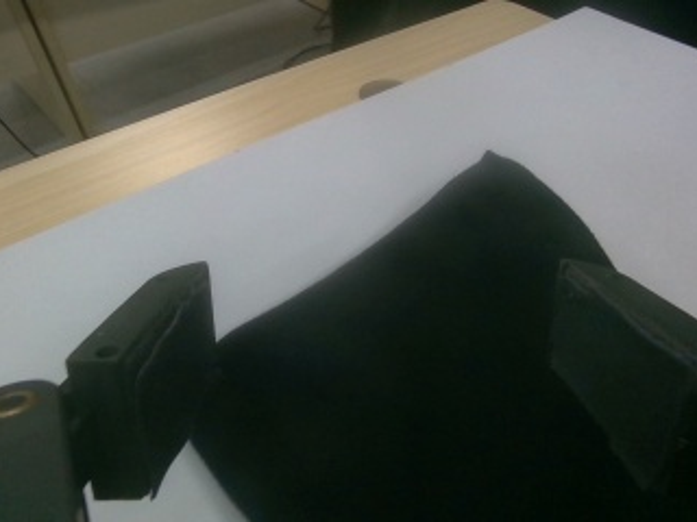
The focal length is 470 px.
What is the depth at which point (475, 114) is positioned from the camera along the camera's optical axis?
1.122ft

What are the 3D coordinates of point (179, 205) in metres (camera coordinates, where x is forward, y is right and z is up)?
(0.267, -0.097, 0.032)

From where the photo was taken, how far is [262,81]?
1.314ft

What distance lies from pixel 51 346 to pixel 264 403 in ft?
0.33

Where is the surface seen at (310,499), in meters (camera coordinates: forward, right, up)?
(0.169, -0.014, -0.086)

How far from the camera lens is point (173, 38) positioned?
1804 millimetres

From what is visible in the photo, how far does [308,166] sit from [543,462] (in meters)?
0.20

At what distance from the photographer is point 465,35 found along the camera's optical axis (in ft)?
1.55

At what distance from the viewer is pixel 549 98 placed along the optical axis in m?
0.36

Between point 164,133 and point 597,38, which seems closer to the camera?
point 164,133

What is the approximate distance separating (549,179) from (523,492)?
193 millimetres

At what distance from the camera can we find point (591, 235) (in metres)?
0.26

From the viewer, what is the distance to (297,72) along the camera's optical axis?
0.41 meters

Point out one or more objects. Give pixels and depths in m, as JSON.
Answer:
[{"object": "black cloth", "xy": [441, 359], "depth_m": 0.209}]

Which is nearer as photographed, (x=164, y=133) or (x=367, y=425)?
(x=367, y=425)

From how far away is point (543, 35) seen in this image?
43.0 centimetres

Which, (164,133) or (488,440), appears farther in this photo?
(164,133)

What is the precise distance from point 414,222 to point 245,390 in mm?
123
